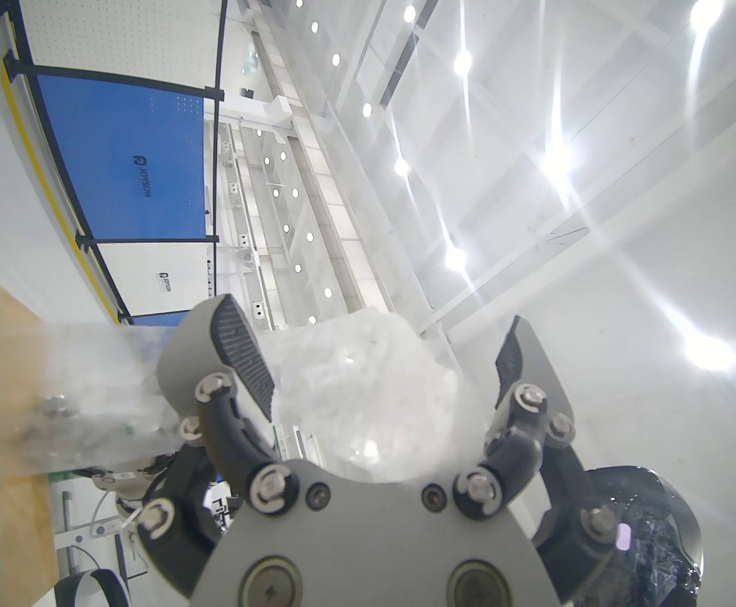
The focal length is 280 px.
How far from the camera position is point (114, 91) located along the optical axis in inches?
59.28

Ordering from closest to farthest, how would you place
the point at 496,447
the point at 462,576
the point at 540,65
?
the point at 462,576 → the point at 496,447 → the point at 540,65

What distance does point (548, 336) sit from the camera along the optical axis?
4065 millimetres

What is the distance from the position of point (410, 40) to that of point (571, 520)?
687.3 cm

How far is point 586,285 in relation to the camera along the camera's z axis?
3.62 m

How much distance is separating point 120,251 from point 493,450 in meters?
3.45

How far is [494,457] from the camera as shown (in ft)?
0.22

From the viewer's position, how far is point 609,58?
2939mm

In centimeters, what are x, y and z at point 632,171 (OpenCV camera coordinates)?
(309.7, -160.4, 310.6)

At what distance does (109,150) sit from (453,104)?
187.48 inches

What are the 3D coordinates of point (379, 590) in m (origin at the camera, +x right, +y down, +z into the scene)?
(0.000, 0.052, 0.047)

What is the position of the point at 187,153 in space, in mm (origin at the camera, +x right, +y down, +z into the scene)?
(-1405, -1110, 1956)

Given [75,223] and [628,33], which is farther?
[628,33]

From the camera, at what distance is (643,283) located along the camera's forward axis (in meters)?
3.17

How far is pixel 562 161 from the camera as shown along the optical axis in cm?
360.3

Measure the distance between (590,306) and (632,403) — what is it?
1372 millimetres

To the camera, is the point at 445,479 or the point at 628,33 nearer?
the point at 445,479

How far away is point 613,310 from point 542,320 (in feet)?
2.93

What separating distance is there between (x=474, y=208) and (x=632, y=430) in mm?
3933

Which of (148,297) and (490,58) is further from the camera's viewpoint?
(490,58)

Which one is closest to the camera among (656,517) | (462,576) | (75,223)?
(462,576)

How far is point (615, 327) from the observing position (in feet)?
11.31

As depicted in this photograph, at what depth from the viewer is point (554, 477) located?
7.2 cm
